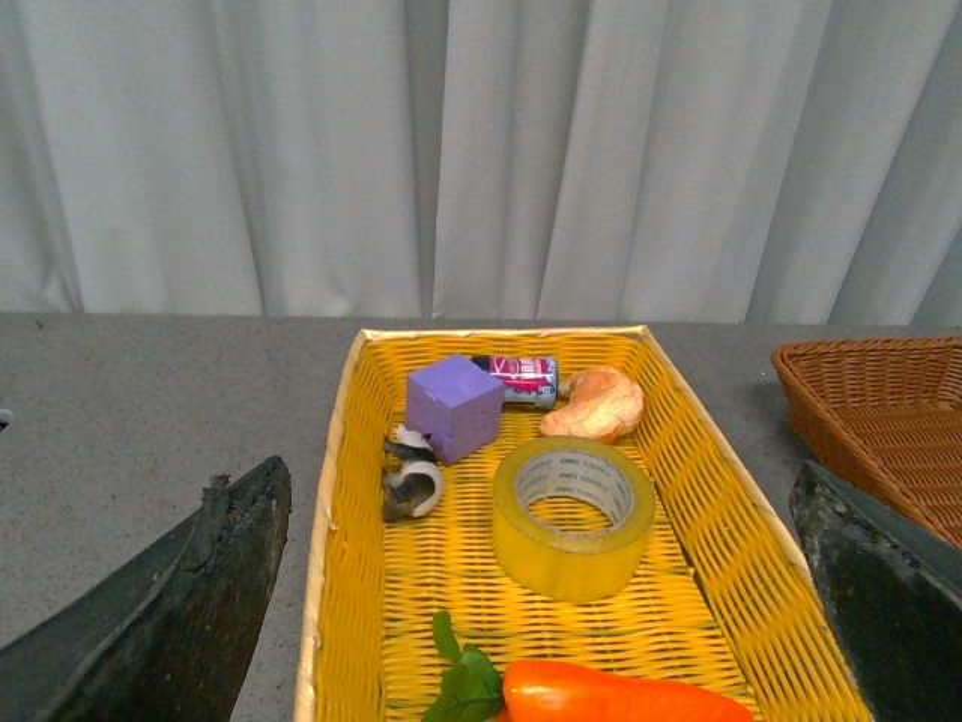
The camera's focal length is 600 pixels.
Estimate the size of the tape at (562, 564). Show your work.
True span: about 11.4 cm
Opposite edges: (559, 599), (582, 440)
Span in pixels = sqrt((582 - 559)^2 + (599 - 440)^2) = 161 px
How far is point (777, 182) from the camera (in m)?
0.65
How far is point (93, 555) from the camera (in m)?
0.41
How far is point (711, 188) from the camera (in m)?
0.65
